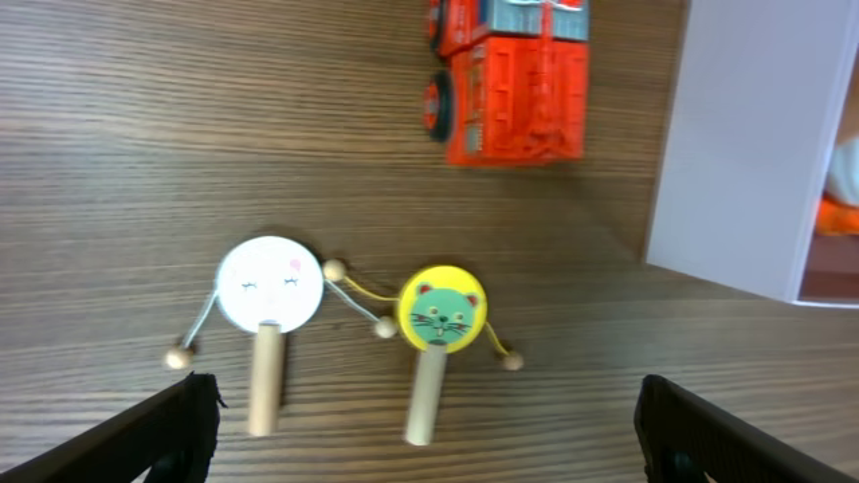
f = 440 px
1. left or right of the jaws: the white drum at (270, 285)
Left.
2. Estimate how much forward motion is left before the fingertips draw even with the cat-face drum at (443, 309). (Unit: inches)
5.1 in ahead.
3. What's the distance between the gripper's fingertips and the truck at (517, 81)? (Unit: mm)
About 127 mm from the truck at (517, 81).
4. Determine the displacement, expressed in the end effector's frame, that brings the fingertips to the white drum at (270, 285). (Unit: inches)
The TCP reaches the white drum at (270, 285) after a tool-frame translation of 3.1 in to the left, 1.6 in down and 4.5 in forward.
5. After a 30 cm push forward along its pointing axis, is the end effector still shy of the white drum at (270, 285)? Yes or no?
No.
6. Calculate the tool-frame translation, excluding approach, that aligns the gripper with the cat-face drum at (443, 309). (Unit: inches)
It's 0.3 in to the right and 2.6 in down in the gripper's frame.
